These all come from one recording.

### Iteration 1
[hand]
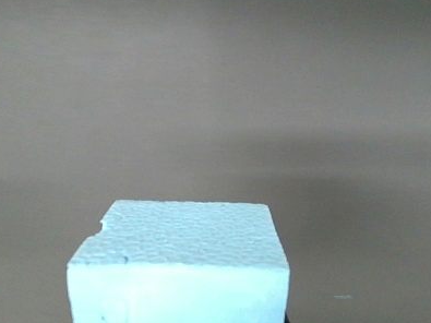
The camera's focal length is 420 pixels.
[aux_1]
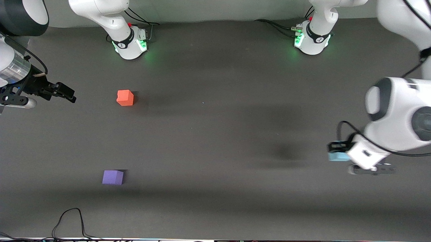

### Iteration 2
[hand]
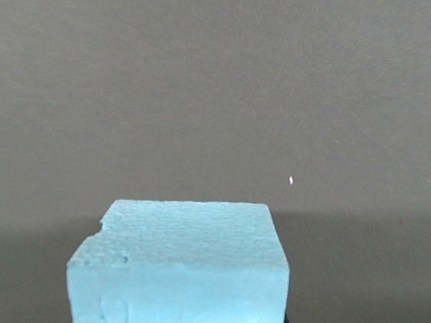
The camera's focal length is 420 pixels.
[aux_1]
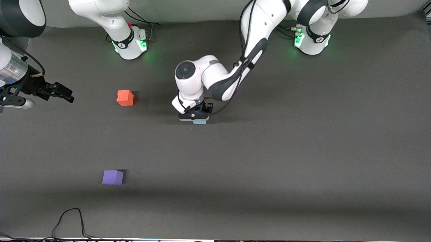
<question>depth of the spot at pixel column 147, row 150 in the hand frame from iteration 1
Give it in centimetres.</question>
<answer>39.8cm</answer>
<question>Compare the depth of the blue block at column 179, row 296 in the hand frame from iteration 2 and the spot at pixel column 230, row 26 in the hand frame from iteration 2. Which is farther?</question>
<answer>the spot at pixel column 230, row 26 in the hand frame from iteration 2</answer>
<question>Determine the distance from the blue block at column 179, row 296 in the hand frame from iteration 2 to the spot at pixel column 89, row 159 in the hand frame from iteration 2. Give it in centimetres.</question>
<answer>13.1cm</answer>
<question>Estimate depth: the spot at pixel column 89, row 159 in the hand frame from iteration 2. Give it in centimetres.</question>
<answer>22.1cm</answer>
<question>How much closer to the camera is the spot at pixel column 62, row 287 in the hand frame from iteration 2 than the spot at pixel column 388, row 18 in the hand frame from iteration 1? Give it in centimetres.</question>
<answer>15.1cm</answer>
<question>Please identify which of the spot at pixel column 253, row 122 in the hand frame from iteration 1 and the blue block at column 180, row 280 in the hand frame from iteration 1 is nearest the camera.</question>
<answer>the blue block at column 180, row 280 in the hand frame from iteration 1</answer>
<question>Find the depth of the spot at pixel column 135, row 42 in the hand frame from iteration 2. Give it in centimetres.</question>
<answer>21.6cm</answer>
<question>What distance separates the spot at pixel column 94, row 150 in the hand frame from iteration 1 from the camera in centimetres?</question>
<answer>39.8cm</answer>
